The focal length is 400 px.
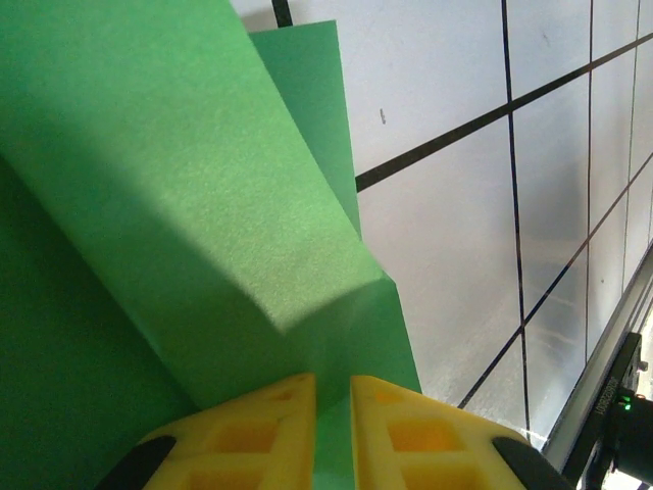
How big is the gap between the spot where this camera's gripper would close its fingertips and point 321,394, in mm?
3

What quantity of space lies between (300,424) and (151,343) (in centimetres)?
2.8

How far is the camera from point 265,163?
7.2cm

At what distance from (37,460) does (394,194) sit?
92 mm

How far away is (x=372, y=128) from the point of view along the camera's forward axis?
0.332 feet

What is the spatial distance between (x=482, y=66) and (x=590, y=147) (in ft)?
0.450

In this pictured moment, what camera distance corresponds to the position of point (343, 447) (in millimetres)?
97

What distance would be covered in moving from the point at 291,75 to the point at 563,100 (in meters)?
0.169

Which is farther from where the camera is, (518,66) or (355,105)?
(518,66)

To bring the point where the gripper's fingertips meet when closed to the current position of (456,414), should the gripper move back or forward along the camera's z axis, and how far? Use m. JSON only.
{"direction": "back", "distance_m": 0.023}

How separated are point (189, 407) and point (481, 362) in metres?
0.128

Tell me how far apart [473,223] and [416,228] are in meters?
0.036

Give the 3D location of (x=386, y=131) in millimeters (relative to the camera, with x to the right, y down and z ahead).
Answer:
(16, -30, 105)

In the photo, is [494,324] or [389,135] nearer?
[389,135]

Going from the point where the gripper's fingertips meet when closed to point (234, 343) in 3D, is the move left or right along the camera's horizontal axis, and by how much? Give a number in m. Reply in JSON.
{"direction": "left", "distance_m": 0.018}

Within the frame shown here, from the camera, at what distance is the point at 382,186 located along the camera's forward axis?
107mm

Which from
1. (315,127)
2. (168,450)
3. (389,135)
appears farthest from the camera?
(389,135)

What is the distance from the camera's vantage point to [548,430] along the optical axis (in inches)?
9.57

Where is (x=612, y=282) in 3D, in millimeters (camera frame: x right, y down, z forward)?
(225, 27, 313)

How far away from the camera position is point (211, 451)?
6.2 centimetres

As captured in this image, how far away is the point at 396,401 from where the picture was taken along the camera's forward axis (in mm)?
76

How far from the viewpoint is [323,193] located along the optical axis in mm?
82

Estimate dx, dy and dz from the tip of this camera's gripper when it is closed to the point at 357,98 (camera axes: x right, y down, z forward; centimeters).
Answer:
(0.6, -7.0, 0.3)

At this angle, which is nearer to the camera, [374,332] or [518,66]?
[374,332]

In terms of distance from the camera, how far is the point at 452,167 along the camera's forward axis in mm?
130

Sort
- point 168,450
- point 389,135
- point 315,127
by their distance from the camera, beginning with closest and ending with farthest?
1. point 168,450
2. point 315,127
3. point 389,135

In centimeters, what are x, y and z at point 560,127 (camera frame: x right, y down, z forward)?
(11.4, -5.8, 19.3)
